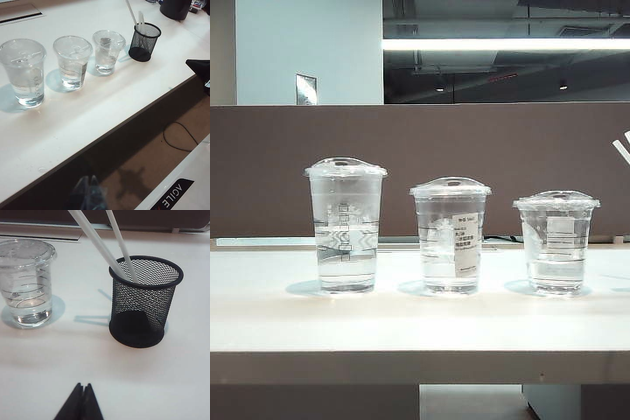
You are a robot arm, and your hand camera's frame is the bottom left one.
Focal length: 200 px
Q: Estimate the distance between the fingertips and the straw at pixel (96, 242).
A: 169 mm in a straight line.
